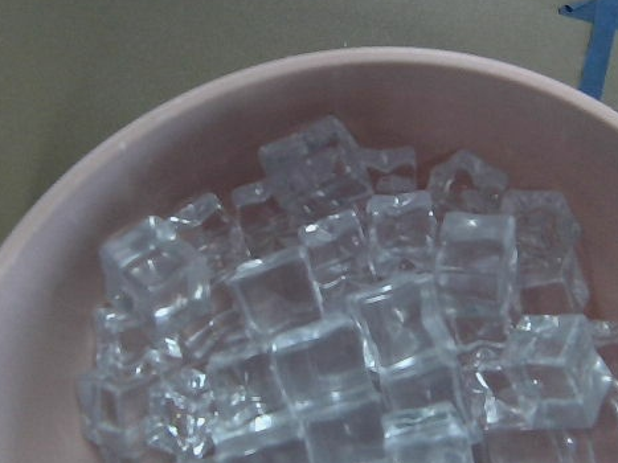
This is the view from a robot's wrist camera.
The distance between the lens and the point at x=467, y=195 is nineteen centimetres.
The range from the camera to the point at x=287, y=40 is twenty-three centimetres.
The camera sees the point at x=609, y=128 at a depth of sixteen centimetres.
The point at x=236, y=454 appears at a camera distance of eighteen centimetres.
